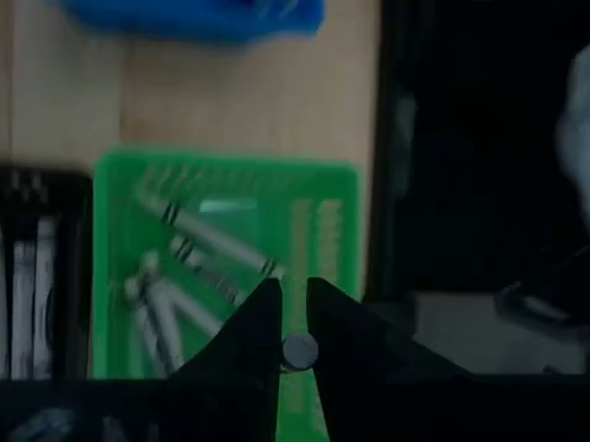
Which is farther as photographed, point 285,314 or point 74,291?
point 285,314

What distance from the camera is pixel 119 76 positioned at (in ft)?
0.617

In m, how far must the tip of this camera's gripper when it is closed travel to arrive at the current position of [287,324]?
0.120

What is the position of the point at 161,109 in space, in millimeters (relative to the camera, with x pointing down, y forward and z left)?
(-57, 198, 68)

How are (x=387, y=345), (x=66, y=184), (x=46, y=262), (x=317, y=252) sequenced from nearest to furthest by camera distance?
(x=387, y=345) → (x=66, y=184) → (x=46, y=262) → (x=317, y=252)

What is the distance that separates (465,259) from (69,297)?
0.256 meters

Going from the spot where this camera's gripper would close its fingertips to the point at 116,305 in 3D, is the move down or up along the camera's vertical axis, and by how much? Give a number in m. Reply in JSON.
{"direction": "down", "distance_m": 0.020}

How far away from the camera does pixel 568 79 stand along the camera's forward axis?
32.8 cm

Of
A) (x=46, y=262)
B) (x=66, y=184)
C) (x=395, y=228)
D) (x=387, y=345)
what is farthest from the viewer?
(x=395, y=228)

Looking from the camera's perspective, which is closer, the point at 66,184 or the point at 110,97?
the point at 66,184

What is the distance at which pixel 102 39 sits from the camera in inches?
7.23

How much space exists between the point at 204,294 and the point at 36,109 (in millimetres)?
121

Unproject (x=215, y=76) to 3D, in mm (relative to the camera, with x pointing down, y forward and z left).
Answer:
(-77, 210, 42)

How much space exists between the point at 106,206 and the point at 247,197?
3.47 inches

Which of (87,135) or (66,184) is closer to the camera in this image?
(66,184)

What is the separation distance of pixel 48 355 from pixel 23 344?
0.47 inches

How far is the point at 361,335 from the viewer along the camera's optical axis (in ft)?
0.232

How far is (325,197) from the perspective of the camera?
19.7 cm

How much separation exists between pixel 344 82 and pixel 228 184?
4.13 inches

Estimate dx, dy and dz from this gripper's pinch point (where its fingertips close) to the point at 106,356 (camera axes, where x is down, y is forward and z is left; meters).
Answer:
(0.030, 0.030, 0.069)

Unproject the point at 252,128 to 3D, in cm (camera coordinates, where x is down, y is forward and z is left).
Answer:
(-5.2, 22.1, 2.4)

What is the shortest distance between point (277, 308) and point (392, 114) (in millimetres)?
208

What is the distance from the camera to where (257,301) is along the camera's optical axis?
0.085 metres

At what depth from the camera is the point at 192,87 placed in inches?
8.06

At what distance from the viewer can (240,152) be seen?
0.717 feet

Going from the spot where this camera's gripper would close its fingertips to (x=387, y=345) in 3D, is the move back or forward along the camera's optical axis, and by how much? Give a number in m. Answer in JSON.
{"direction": "back", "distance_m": 0.042}

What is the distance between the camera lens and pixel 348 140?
25.0 centimetres
